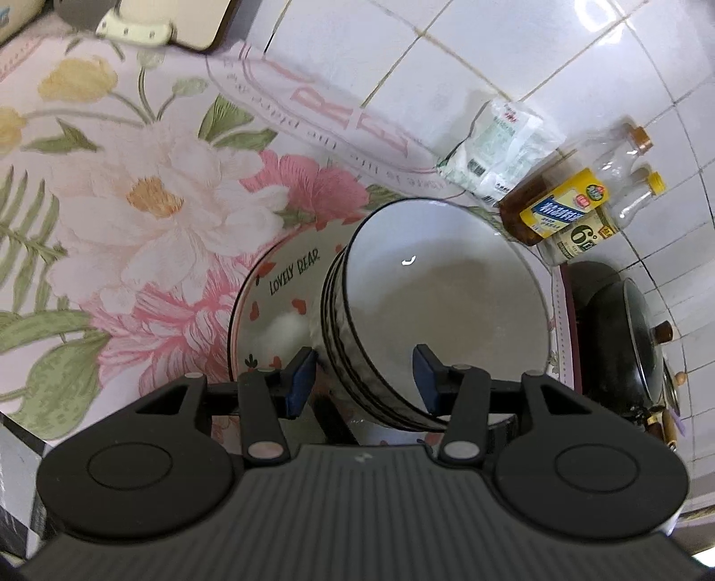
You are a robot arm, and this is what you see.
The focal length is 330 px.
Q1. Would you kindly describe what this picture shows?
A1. A black two-fingered gripper reaches toward a stack of bowls tilted on a plate, with bottles, a white packet and a dark pan nearby against a white tiled wall.

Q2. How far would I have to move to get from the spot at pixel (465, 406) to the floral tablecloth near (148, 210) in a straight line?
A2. My estimate is 239 mm.

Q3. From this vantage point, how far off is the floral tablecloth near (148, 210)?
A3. Close to 207 mm.

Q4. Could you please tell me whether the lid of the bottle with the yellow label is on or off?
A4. The lid of the bottle with the yellow label is on.

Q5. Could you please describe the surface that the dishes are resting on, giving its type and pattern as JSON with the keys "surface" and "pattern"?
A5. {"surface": "covered tabletop or counter", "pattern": "pink and white flowers with green leaves"}

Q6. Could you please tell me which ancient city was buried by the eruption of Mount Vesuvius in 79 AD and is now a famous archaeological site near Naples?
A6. The city was Pompeii.

